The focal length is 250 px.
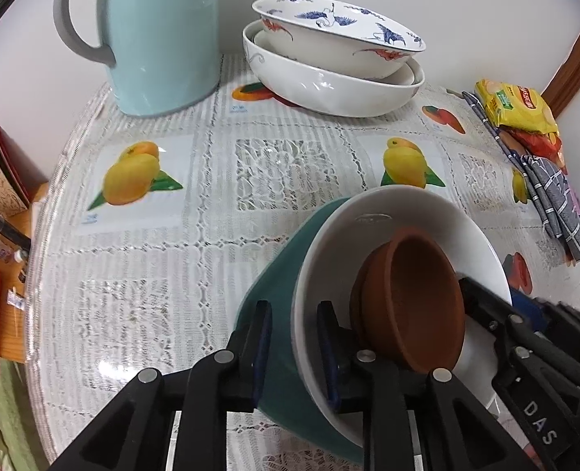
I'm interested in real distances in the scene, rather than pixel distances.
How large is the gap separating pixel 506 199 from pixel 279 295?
0.324 m

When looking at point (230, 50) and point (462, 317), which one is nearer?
point (462, 317)

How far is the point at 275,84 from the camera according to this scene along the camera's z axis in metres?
0.192

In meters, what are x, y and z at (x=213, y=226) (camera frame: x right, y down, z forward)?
(-0.052, -0.007, 0.166)

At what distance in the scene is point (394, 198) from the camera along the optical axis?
115 mm

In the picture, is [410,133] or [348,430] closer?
[348,430]

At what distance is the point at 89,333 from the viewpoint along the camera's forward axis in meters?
0.120

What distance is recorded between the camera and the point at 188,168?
184 mm

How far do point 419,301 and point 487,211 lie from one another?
0.631 ft

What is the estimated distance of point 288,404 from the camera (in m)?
0.094

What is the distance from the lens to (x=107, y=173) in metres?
0.173

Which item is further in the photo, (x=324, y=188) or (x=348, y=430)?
(x=324, y=188)

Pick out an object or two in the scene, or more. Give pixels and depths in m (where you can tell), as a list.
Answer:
- pale blue jug (158, 34)
- white bowl (400, 214): 0.122 m
- brown clay bowl (417, 300): 0.118 m
- grey checked cloth (556, 202)
- blue-patterned bowl (339, 30)
- teal plate (277, 288): 0.114 m

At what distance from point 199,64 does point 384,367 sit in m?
0.272

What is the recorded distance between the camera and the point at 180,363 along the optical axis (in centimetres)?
12.6

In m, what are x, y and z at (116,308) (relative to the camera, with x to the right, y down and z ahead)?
(-0.114, 0.046, 0.132)

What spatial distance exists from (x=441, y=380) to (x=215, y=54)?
30.7cm

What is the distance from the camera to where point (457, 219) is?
0.377 ft
